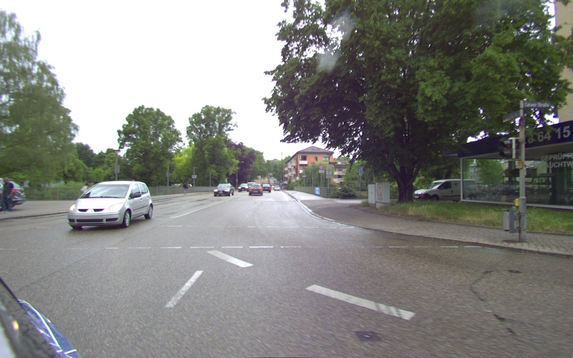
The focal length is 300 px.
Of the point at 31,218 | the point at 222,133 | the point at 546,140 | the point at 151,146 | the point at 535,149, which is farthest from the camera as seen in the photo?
the point at 222,133

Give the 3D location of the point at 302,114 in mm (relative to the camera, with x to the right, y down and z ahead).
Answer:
(979, -3019, 14486)

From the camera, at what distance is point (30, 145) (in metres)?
31.3

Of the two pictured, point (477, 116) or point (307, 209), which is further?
point (307, 209)

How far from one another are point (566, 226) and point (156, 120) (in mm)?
78198

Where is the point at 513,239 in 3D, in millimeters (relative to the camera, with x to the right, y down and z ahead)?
(6140, 1586, 7904)

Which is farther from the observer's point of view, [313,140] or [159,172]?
[159,172]

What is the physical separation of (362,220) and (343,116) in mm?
7637

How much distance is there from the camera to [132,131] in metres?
75.0

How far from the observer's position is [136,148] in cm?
6902

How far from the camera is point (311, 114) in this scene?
13997 mm

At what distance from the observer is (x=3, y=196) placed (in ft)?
46.7

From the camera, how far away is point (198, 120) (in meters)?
76.5

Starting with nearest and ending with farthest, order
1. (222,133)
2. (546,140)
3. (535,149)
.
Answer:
(546,140) → (535,149) → (222,133)

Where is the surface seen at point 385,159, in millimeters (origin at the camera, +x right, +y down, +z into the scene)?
(5327, -948, 15386)

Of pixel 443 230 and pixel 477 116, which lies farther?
pixel 477 116

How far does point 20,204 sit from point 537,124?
24866 millimetres

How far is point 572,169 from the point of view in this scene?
21.3 m

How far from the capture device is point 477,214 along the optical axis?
11386 mm

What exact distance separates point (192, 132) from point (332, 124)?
65074 millimetres

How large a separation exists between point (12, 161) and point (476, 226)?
135 ft

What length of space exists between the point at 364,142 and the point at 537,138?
8.41 metres

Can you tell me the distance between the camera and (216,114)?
76.9 m
